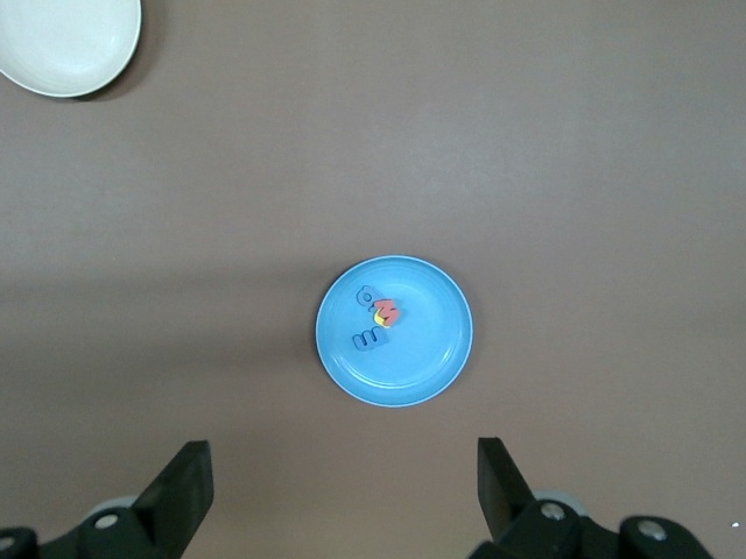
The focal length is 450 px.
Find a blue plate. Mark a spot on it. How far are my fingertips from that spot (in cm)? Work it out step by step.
Where the fingertips would meet: at (345, 445), depth ≈ 16.4 cm
Blue plate: at (394, 331), depth ≈ 58.9 cm
Forward = object depth - fingertip depth = 58.9 - 16.4 = 42.5 cm
Right of the fingertips ≈ 3.6 cm
Down from the fingertips ≈ 0.5 cm
Distance = sqrt(forward^2 + right^2 + down^2) = sqrt(42.5^2 + 3.6^2 + 0.5^2) = 42.7 cm
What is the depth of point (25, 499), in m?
0.632
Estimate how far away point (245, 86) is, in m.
0.545
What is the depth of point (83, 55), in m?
0.534
